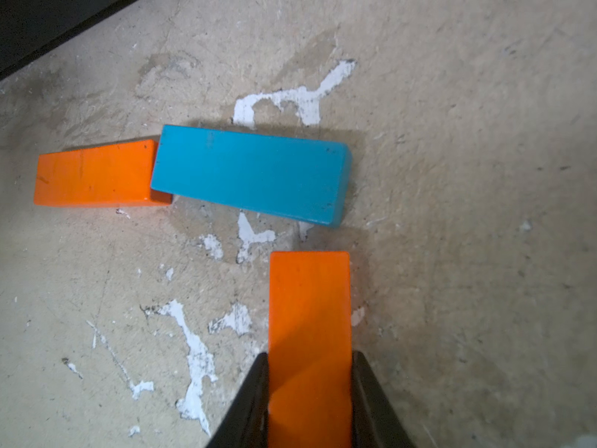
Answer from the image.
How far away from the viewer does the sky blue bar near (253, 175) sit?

The camera is 10.3 centimeters from the sky blue bar near (253, 175).

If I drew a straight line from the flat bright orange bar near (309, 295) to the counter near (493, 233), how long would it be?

Roughly 6.8 centimeters in a straight line.

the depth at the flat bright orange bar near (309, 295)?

Around 8.8 centimeters.

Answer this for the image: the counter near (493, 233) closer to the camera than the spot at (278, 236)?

Yes

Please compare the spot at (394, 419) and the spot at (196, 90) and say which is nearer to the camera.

Closer: the spot at (394, 419)

